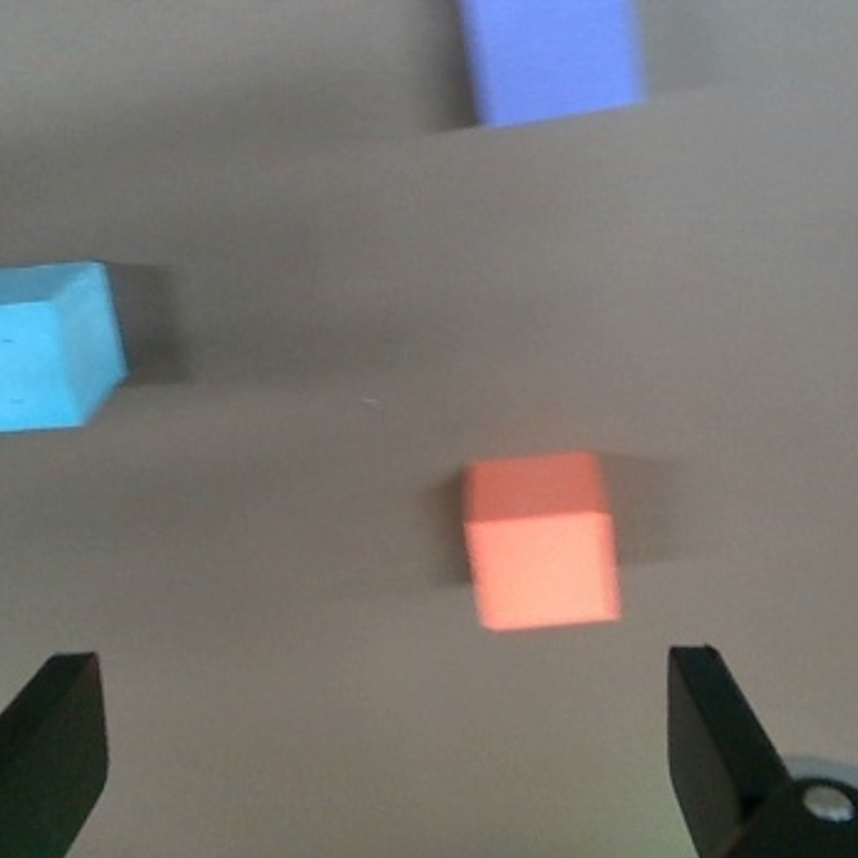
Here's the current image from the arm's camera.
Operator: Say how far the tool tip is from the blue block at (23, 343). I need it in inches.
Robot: About 12.3 in from the blue block at (23, 343).
